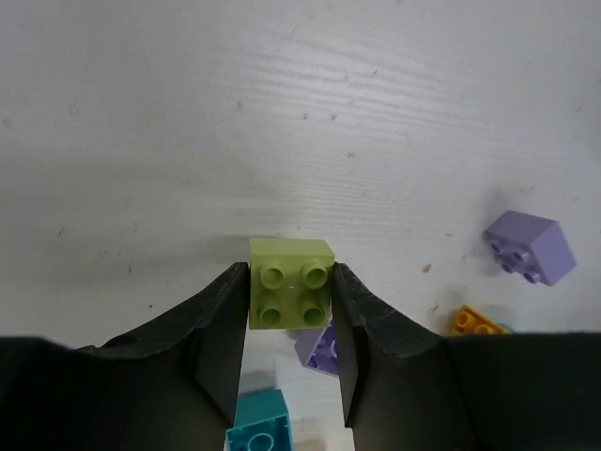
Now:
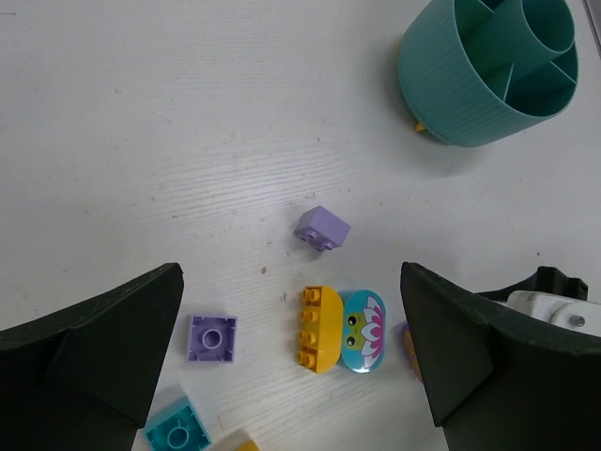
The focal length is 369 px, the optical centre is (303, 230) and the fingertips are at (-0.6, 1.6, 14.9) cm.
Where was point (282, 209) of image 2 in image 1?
[486, 194]
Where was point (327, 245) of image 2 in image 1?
[531, 275]
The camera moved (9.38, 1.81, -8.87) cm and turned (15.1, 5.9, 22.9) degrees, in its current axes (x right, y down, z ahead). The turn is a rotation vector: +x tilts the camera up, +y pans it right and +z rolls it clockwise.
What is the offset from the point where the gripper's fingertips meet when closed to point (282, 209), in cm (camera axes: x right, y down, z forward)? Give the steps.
Same point in image 1: (486, 194)
Lens distortion: small
With the camera's turn undone = (486, 194) rotated by (-15.1, -5.9, -22.9) degrees = (432, 231)
Disparity in x = 432 − 282 = 150 px
Pixels from centre = 432 − 303 = 129 px
Depth = (focal length × move right − pixels from centre × move ahead) / disparity = (369 × 9.38 − 129 × (-8.87)) / 150 = (3461.22 − (-1144.23)) / 150 = 4605.45 / 150 = 30.7 cm
Right of the camera = (x − centre x) × depth / focal length = (282 − 303) × 30.7 / 369 = -1.7 cm
Down from the camera = (y − centre y) × depth / focal length = (209 − 230) × 30.7 / 369 = -1.7 cm
From the fingertips = (right, down, depth) − fingertips = (-1.7, -1.7, 30.7) − (-0.6, 1.6, 14.9) = (-1.1, -3.3, 15.8) cm
Is that point where the fingertips would close? no
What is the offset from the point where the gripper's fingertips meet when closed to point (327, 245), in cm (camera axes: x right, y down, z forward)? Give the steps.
Same point in image 1: (531, 275)
Lens distortion: small
With the camera's turn undone = (531, 275) rotated by (-15.1, -5.9, -22.9) degrees = (507, 285)
Disparity in x = 507 − 327 = 180 px
Pixels from centre = 507 − 303 = 204 px
Depth = (focal length × move right − pixels from centre × move ahead) / disparity = (369 × 9.38 − 204 × (-8.87)) / 180 = (3461.22 − (-1809.48)) / 180 = 5270.7 / 180 = 29.3 cm
Right of the camera = (x − centre x) × depth / focal length = (327 − 303) × 29.3 / 369 = 1.9 cm
Down from the camera = (y − centre y) × depth / focal length = (245 − 230) × 29.3 / 369 = 1.2 cm
From the fingertips = (right, down, depth) − fingertips = (1.9, 1.2, 29.3) − (-0.6, 1.6, 14.9) = (2.5, -0.4, 14.4) cm
Is that point where the fingertips would close? no
